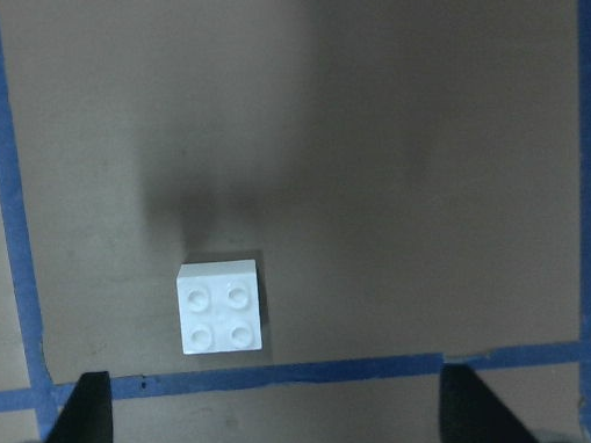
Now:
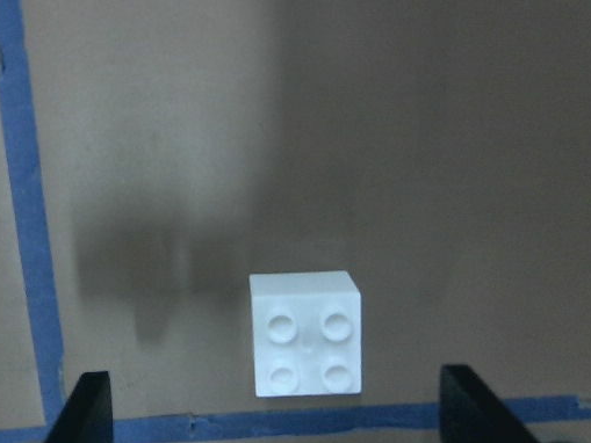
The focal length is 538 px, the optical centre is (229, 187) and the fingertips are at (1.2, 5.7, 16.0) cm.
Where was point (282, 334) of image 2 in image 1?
[199, 305]
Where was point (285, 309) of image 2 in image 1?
[200, 286]
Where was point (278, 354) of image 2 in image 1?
[197, 320]
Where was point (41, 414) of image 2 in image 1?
[27, 378]
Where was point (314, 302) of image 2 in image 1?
[221, 280]
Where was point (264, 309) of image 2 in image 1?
[185, 287]
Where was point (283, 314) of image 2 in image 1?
[199, 290]
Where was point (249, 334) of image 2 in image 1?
[177, 308]
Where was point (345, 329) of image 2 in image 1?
[245, 300]
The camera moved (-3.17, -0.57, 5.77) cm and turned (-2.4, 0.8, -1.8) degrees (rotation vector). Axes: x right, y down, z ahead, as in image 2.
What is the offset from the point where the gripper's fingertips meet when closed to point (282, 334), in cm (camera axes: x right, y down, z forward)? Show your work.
Same point in image 1: (199, 305)
Lens distortion: small
Without the rotation = (199, 305) rotated by (2.4, -0.8, 1.8) degrees = (188, 281)
Parallax in x = 188 - 282 = -94 px
Pixels from centre = 188 - 229 = -41 px
Depth = (focal length · move right - pixels from centre · move ahead) / parallax = (538 · (-3.17) - (-41) · 5.77) / (-94) = (-1705.46 - (-236.57)) / (-94) = -1468.89 / (-94) = 15.6 cm
Right of the camera = (x - centre x) · depth / focal length = (282 - 229) · 15.6 / 538 = 1.5 cm
Down from the camera = (y - centre y) · depth / focal length = (334 - 187) · 15.6 / 538 = 4.3 cm
Offset = (right, down, depth) - fingertips = (1.5, 4.3, 15.6) - (1.2, 5.7, 16.0) = (0.3, -1.4, -0.4) cm
Would the fingertips close on that exact spot? maybe
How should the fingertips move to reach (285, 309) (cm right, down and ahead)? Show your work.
Same point in image 1: (200, 286)
Lens distortion: small
Without the rotation = (200, 286) rotated by (2.4, -0.8, 1.8) degrees = (190, 262)
Parallax in x = 190 - 285 = -95 px
Pixels from centre = 190 - 229 = -39 px
Depth = (focal length · move right - pixels from centre · move ahead) / parallax = (538 · (-3.17) - (-39) · 5.77) / (-95) = (-1705.46 - (-225.03)) / (-95) = -1480.43 / (-95) = 15.6 cm
Right of the camera = (x - centre x) · depth / focal length = (285 - 229) · 15.6 / 538 = 1.6 cm
Down from the camera = (y - centre y) · depth / focal length = (309 - 187) · 15.6 / 538 = 3.5 cm
Offset = (right, down, depth) - fingertips = (1.6, 3.5, 15.6) - (1.2, 5.7, 16.0) = (0.4, -2.2, -0.4) cm
Would the fingertips close on that exact spot? no
